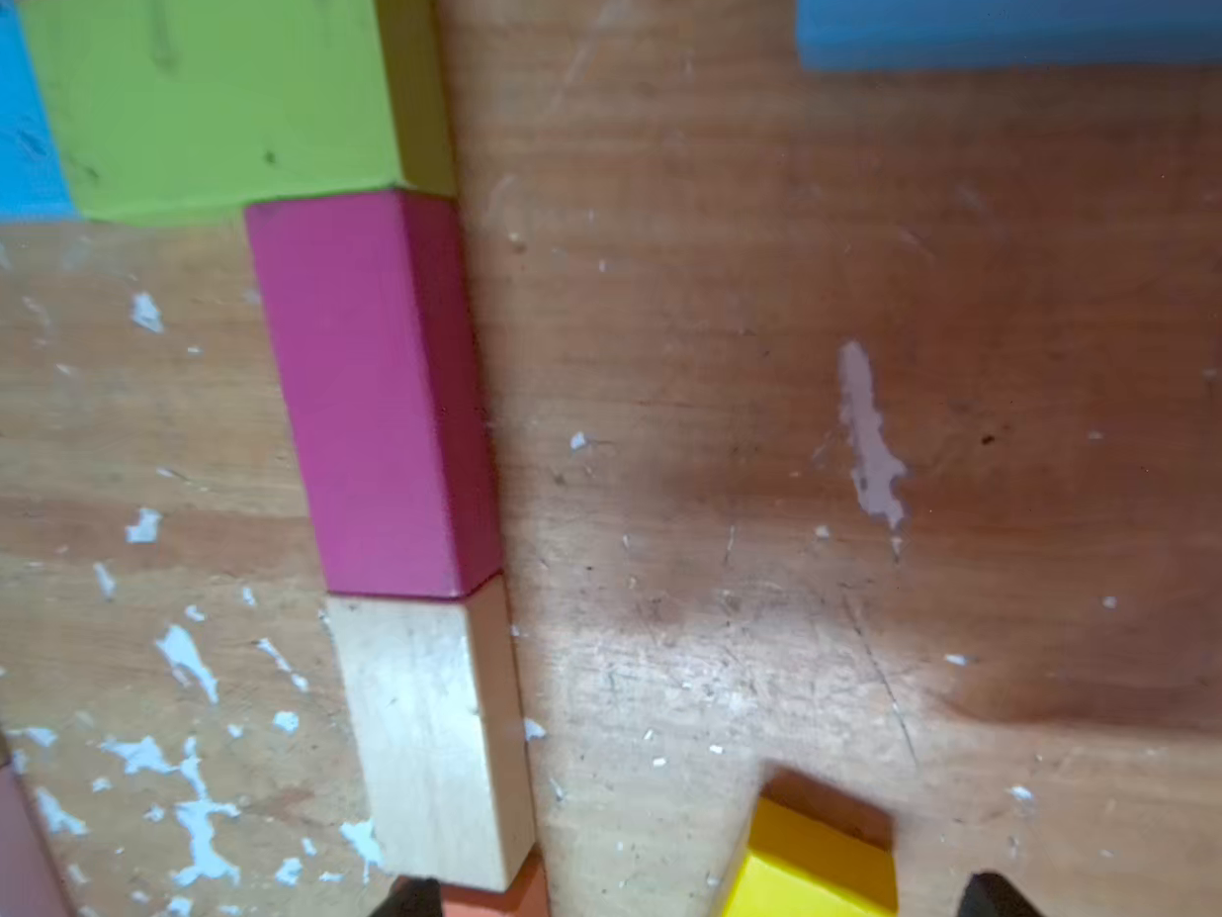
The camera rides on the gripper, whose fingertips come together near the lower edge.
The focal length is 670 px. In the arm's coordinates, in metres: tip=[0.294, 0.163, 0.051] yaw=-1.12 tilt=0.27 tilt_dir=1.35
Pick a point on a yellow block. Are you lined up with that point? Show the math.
Yellow block: at (808, 905)
Going straight down, the gripper lands at: (753, 749)
Gap right in the picture ~ 0.013 m
Gap up in the picture ~ -0.019 m
Picture right, in the arm's axes = (cos(yaw), sin(yaw)) = (cos(-1.12), sin(-1.12)) = (0.436, -0.900)
Picture up, in the arm's axes = (-sin(yaw), cos(yaw)) = (0.900, 0.436)
Move = gap right * picture right + gap up * picture up = 0.013 * (0.436, -0.900) + (-0.019) * (0.900, 0.436) = (-0.011, -0.020) m
Goal = tip + move = (0.294, 0.163) + (-0.011, -0.020) = (0.283, 0.143) m
Length of the move = sqrt((-0.011)**2 + (-0.020)**2) = 0.023 m
Lined up (within 0.02 m)? 0.023 >= 0.02, so no
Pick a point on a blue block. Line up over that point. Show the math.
Blue block: at (887, 11)
Going straight down, the gripper lands at: (753, 749)
Gap right in the picture ~ 0.016 m
Gap up in the picture ~ 0.109 m
Picture right, in the arm's axes = (cos(yaw), sin(yaw)) = (cos(-1.12), sin(-1.12)) = (0.436, -0.900)
Picture up, in the arm's axes = (-sin(yaw), cos(yaw)) = (0.900, 0.436)
Move = gap right * picture right + gap up * picture up = 0.016 * (0.436, -0.900) + 0.109 * (0.900, 0.436) = (0.105, 0.033) m
Goal = tip + move = (0.294, 0.163) + (0.105, 0.033) = (0.399, 0.196) m
Length of the move = sqrt(0.105**2 + 0.033**2) = 0.110 m
Lined up before moving (within 0.02 m)? 0.110 >= 0.02, so no
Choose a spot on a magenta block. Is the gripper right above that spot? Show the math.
Magenta block: at (360, 258)
Going straight down, the gripper lands at: (753, 749)
Gap right in the picture ~ -0.061 m
Gap up in the picture ~ 0.084 m
Picture right, in the arm's axes = (cos(yaw), sin(yaw)) = (cos(-1.12), sin(-1.12)) = (0.436, -0.900)
Picture up, in the arm's axes = (-sin(yaw), cos(yaw)) = (0.900, 0.436)
Move = gap right * picture right + gap up * picture up = -0.061 * (0.436, -0.900) + 0.084 * (0.900, 0.436) = (0.049, 0.092) m
Goal = tip + move = (0.294, 0.163) + (0.049, 0.092) = (0.343, 0.255) m
Length of the move = sqrt(0.049**2 + 0.092**2) = 0.104 m
Lined up (within 0.02 m)? 0.104 >= 0.02, so no
